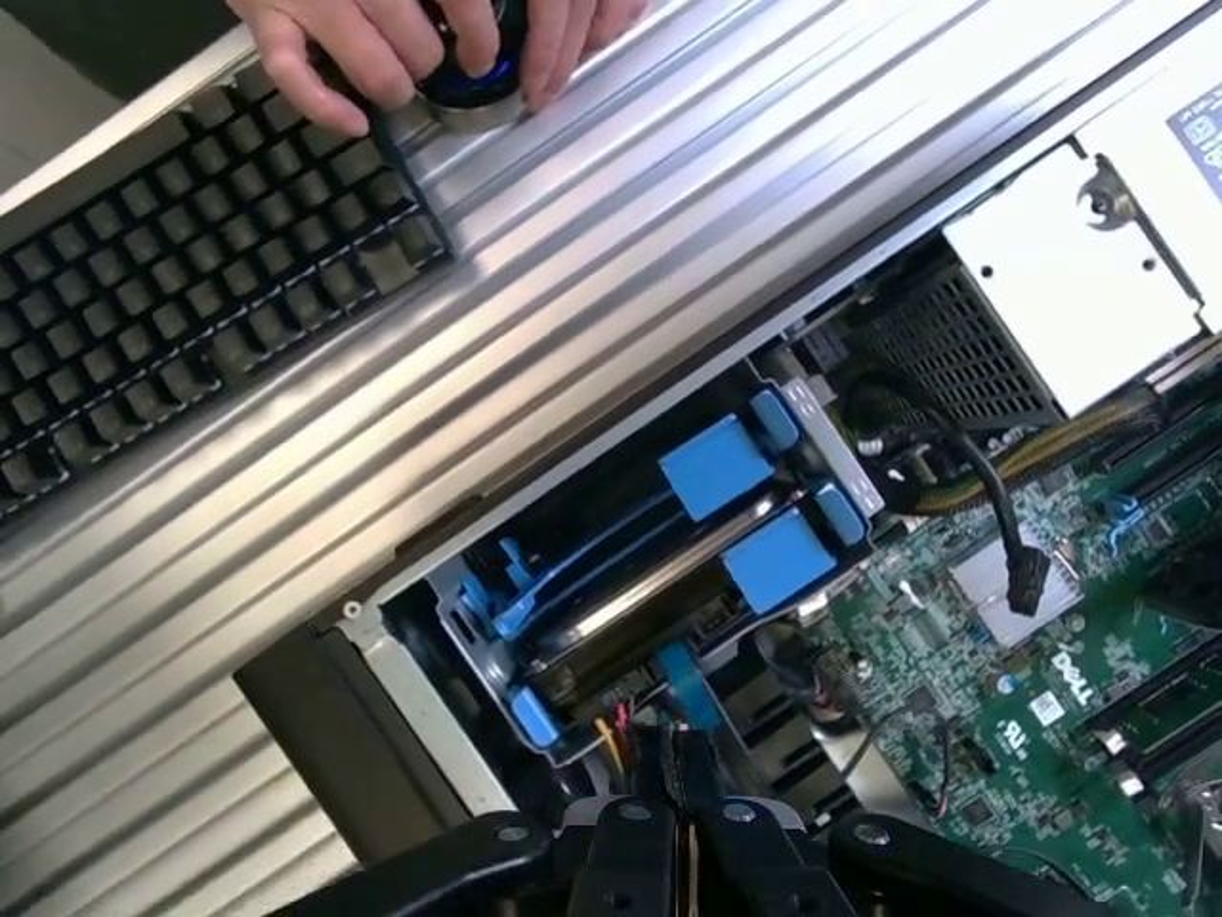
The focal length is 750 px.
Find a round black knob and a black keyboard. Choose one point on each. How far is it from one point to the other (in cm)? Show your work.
Round black knob: at (468, 104), depth ≈ 35.3 cm
Black keyboard: at (188, 272), depth ≈ 34.2 cm
Gap across the image ≈ 15.1 cm
Depth gap = 35.3 − 34.2 = 1.1 cm
Distance = √(gap across the image² + depth gap²) = √(15.1² + 1.1²) = 15.1 cm
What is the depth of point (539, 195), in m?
0.374
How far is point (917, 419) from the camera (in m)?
0.298
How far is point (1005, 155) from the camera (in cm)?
19.6
